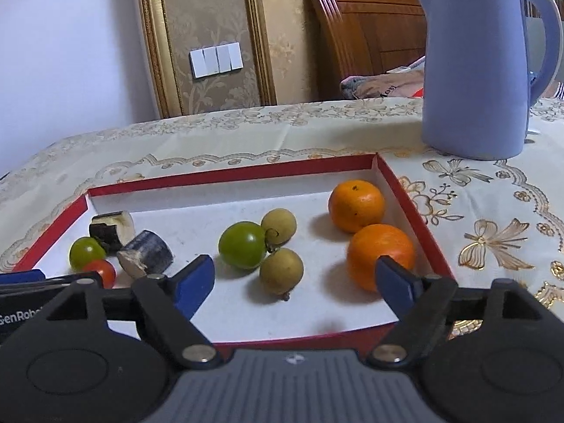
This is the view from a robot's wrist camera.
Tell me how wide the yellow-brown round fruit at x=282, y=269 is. 0.025 m
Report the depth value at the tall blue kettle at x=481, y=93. 0.317 m
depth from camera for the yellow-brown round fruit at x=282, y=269 0.190 m
